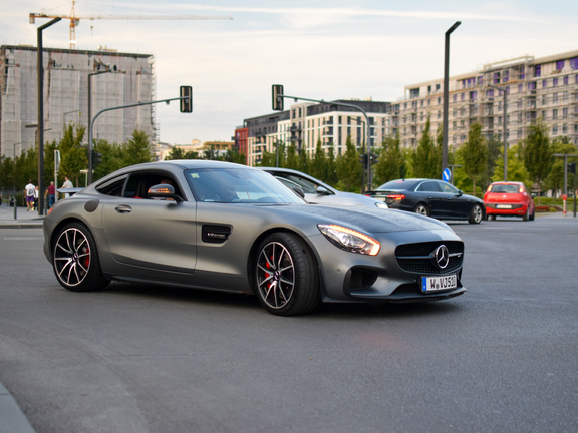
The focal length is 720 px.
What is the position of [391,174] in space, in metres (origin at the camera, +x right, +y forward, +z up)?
(9.63, 67.53, 3.90)

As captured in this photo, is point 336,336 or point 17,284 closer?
point 336,336

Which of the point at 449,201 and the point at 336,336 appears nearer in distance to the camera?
the point at 336,336

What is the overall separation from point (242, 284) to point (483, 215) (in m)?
20.9

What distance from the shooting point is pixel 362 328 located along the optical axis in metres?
5.65

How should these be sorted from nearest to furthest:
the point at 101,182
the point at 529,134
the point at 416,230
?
the point at 416,230
the point at 101,182
the point at 529,134

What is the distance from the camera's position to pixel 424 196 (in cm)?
2283

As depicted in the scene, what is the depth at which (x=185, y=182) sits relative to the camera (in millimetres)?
7063

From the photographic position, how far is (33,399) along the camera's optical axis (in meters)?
3.75

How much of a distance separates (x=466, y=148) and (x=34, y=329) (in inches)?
2050

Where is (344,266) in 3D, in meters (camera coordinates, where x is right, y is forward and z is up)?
(0.45, 5.83, -0.40)

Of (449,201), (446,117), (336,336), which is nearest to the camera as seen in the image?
(336,336)

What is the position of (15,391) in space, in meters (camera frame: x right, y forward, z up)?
(-1.48, 3.88, -0.95)

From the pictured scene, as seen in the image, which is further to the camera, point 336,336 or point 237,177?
point 237,177

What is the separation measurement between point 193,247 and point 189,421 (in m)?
3.36

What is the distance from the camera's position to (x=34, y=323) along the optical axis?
5.83 m

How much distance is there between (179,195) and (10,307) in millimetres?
1875

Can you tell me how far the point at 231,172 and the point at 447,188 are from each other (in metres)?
17.7

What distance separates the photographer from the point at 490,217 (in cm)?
3337

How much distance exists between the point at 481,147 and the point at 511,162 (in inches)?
928

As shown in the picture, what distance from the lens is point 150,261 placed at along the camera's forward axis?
23.0ft

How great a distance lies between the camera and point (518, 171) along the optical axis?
7644 centimetres

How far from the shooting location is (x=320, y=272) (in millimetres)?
5927
